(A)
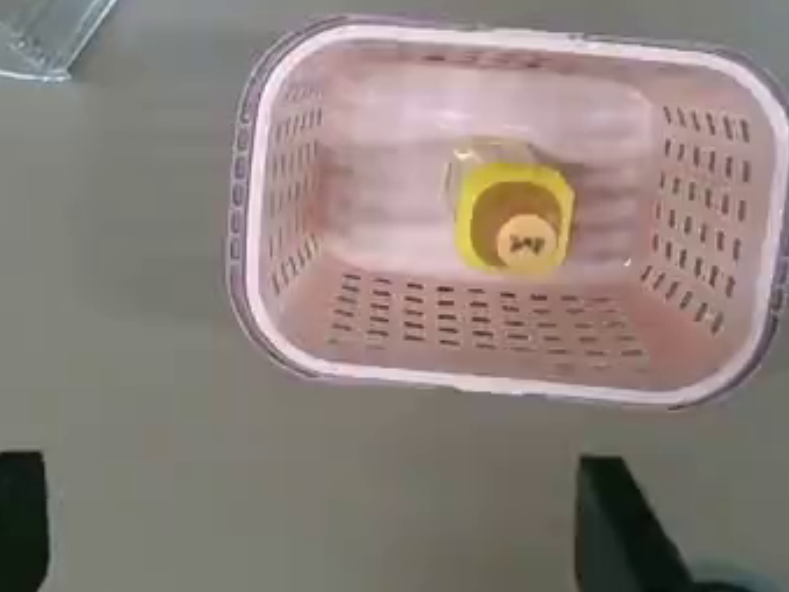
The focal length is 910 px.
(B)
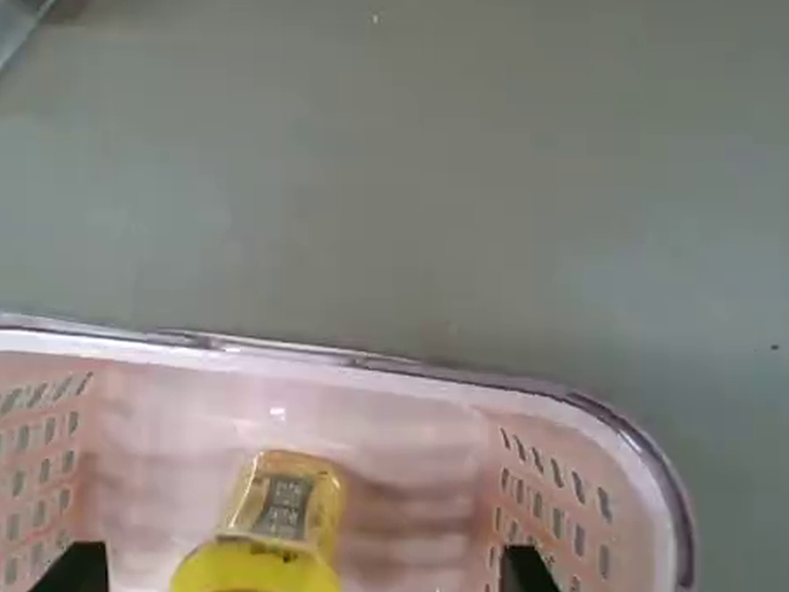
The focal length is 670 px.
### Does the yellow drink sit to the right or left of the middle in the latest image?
left

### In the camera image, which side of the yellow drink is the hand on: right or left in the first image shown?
left

